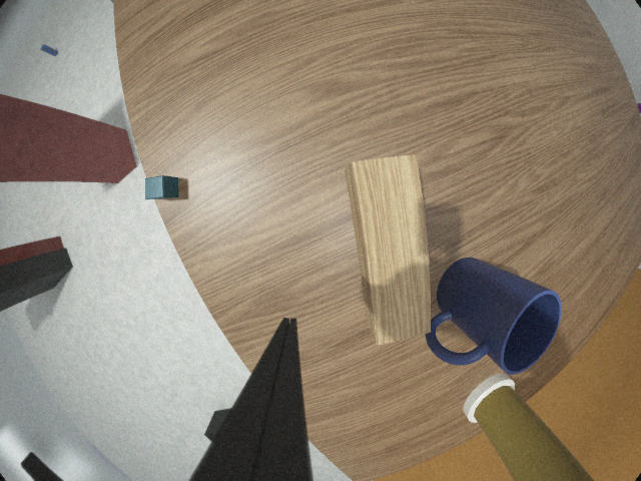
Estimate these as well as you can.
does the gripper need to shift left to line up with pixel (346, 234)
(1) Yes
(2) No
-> 2
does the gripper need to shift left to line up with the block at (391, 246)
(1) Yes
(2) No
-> 2
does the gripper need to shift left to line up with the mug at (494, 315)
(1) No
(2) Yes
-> 1
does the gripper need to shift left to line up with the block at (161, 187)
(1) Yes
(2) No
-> 1
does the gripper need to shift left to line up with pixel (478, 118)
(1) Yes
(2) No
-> 2
